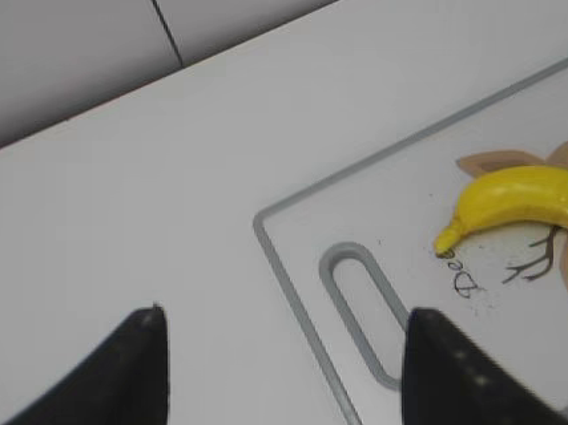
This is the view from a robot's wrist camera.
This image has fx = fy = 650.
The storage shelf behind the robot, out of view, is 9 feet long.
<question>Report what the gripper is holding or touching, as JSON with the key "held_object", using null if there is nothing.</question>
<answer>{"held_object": null}</answer>
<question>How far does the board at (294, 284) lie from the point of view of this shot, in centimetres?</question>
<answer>Approx. 47.2 centimeters</answer>
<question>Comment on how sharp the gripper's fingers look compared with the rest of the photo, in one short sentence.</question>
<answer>The gripper's dark fingers are blurry, while the board beyond them is in clearer focus.</answer>
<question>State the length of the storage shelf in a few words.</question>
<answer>9 feet</answer>
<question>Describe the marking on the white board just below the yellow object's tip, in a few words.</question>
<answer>Small dark lettering</answer>
